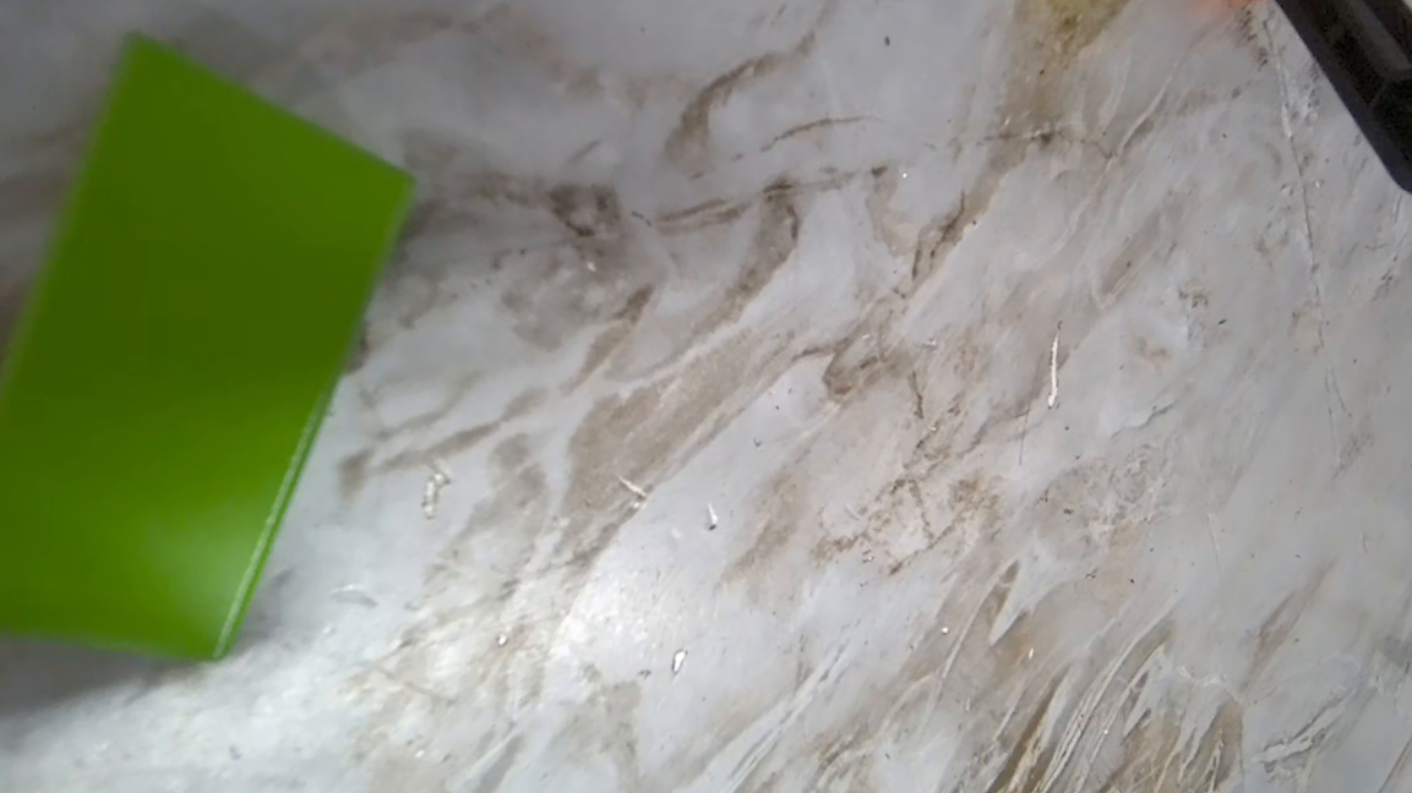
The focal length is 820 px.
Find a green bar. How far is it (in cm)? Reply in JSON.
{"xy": [176, 364], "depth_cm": 8.8}
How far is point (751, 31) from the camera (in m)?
0.13
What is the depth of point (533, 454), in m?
0.13
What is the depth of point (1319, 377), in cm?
28.0
